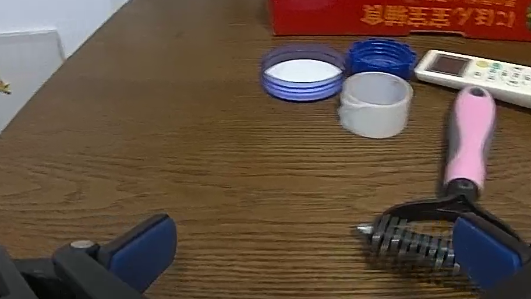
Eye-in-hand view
Exceeds 2 centimeters in width: the white tape roll near (374, 98)?
Options: Yes | No
Yes
Tell me how far into the scene the white remote sits, measured from the camera.
Options: 15.9 centimeters | 8.6 centimeters | 29.7 centimeters
29.7 centimeters
Camera distance of the white tape roll near (374, 98)?
Options: 123.7 centimeters | 60.3 centimeters | 29.4 centimeters
29.4 centimeters
